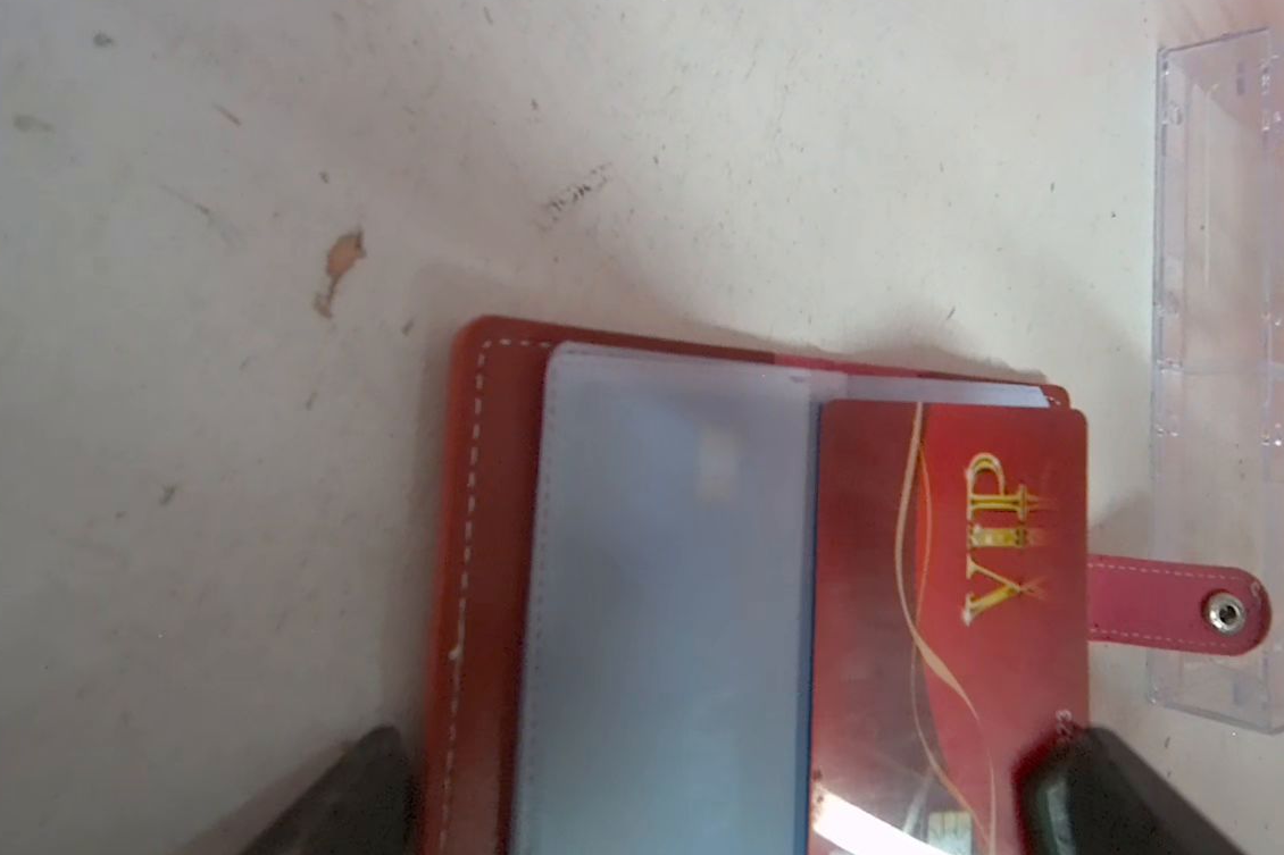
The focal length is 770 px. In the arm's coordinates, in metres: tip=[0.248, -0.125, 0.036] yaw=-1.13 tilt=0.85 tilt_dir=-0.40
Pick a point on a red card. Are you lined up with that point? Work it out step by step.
Red card: pixel (952, 491)
Spot straight below the gripper: (644, 735)
Error right in the image ≈ 0.053 m
Error up in the image ≈ 0.029 m
Image right, in the arm's axes = (cos(yaw), sin(yaw)) = (cos(-1.13), sin(-1.13)) = (0.427, -0.904)
Image up, in the arm's axes = (-sin(yaw), cos(yaw)) = (0.904, 0.427)
Move = error right * image right + error up * image up = 0.053 * (0.427, -0.904) + 0.029 * (0.904, 0.427) = (0.049, -0.036) m
Target = tip + move = (0.248, -0.125) + (0.049, -0.036) = (0.297, -0.161) m
Length of the move = sqrt(0.049^2 + (-0.036)^2) = 0.061 m
Lined up (within 0.02 m)? 0.061 >= 0.02, so no
